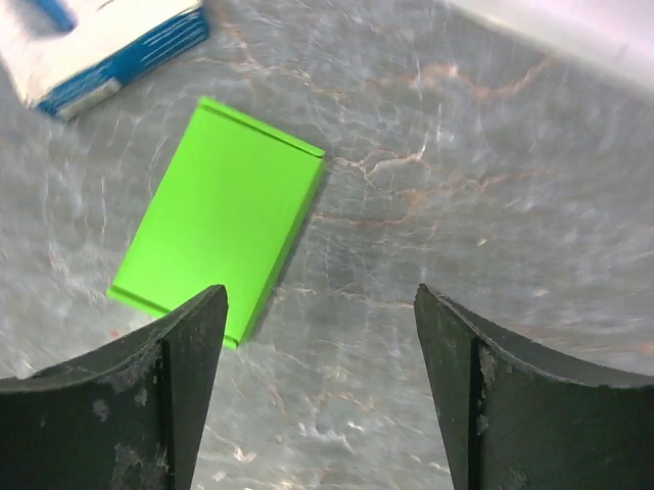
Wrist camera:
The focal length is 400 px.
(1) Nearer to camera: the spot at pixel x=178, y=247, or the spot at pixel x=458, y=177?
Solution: spot at pixel x=178, y=247
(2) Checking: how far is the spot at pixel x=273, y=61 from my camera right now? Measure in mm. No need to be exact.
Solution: 263
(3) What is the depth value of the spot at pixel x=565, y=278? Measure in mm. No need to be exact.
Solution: 267
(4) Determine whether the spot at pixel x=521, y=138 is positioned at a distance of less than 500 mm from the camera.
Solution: yes
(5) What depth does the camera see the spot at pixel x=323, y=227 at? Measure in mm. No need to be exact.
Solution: 259
